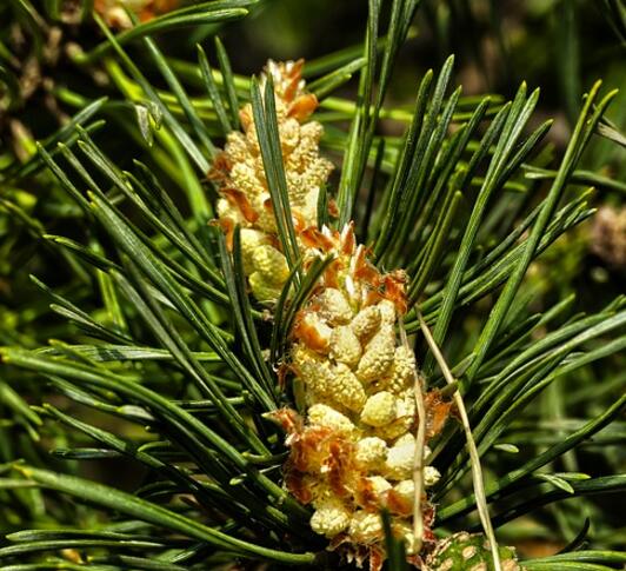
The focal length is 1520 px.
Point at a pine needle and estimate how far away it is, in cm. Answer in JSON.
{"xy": [418, 453], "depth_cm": 19.4}
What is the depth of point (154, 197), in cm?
22.2
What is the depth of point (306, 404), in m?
0.206
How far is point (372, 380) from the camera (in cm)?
20.4
